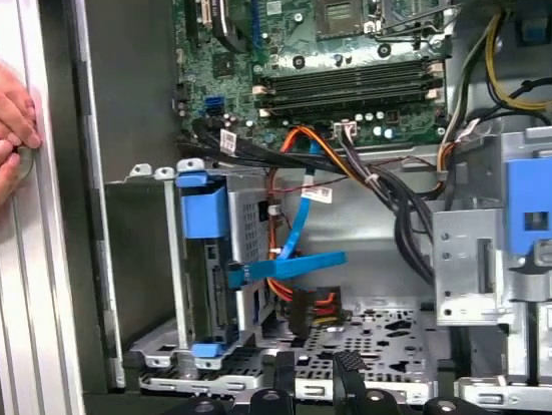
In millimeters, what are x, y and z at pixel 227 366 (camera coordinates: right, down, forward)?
(-32, 107, 266)

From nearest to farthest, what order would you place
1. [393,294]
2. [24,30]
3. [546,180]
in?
[546,180] < [393,294] < [24,30]

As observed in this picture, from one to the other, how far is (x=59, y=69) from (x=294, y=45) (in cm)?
20.0

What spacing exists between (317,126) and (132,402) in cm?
24.8

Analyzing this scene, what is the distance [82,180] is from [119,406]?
0.143 meters

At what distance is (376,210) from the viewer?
0.371m

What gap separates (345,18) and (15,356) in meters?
0.539

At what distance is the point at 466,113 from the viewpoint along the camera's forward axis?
0.334m

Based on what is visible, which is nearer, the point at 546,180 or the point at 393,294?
the point at 546,180

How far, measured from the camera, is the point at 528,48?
1.055ft

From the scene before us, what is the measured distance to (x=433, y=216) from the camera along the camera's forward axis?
20.3cm

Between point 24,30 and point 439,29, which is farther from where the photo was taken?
point 24,30

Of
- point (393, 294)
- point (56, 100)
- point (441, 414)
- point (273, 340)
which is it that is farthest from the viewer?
point (393, 294)

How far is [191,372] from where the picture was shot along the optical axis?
251 millimetres

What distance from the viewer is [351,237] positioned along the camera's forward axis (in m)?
0.378

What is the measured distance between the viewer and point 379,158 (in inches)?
14.07

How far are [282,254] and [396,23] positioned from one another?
217 mm

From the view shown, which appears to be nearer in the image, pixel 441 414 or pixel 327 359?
pixel 441 414

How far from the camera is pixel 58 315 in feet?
1.570

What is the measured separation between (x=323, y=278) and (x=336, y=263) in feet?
0.537

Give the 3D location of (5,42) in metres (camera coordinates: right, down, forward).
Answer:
(-0.310, -0.189, 0.467)

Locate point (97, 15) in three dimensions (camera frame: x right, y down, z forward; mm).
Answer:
(-114, -123, 260)

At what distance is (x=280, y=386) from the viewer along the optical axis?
0.424ft
